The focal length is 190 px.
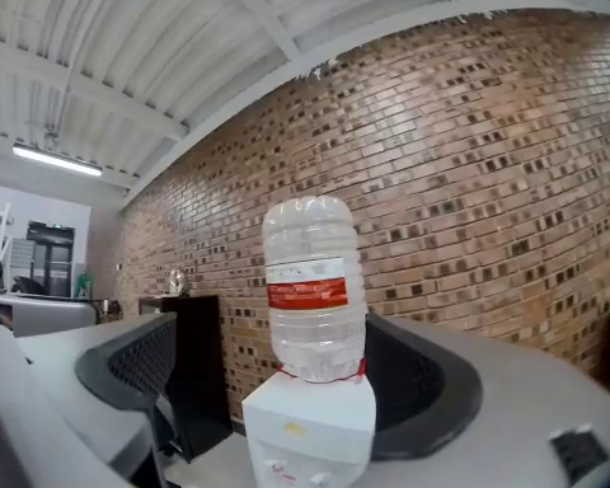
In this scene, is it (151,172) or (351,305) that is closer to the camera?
(351,305)

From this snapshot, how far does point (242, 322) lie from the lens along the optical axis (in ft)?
3.683

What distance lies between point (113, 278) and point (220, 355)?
297.6 cm

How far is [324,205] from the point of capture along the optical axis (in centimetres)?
42.1

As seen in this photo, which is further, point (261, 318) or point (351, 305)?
point (261, 318)

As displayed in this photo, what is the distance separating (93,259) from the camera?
9.277ft

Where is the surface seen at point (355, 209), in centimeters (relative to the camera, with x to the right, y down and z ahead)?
(24.1, -16.2, 90.0)

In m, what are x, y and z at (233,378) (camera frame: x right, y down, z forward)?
(-0.444, 0.923, 1.117)

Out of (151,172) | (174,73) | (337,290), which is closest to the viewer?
(337,290)

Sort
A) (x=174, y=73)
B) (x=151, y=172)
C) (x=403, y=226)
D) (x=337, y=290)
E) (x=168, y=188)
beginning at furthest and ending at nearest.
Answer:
(x=151, y=172)
(x=168, y=188)
(x=174, y=73)
(x=403, y=226)
(x=337, y=290)

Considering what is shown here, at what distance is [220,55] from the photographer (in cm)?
104.5

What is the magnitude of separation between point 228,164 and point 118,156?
7.196 ft

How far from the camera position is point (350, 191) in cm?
91.4

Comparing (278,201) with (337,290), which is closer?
(337,290)

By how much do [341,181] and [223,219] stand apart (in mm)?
840

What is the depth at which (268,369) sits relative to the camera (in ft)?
3.346

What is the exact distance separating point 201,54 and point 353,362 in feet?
7.002

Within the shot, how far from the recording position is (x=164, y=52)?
0.828 metres

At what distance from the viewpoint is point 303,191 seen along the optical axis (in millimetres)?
1015

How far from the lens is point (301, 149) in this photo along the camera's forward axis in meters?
1.036

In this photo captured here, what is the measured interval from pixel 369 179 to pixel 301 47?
4.588 feet

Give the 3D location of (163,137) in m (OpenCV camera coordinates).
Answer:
(-1.755, -1.319, 1.754)

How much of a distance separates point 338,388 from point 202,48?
2181 millimetres
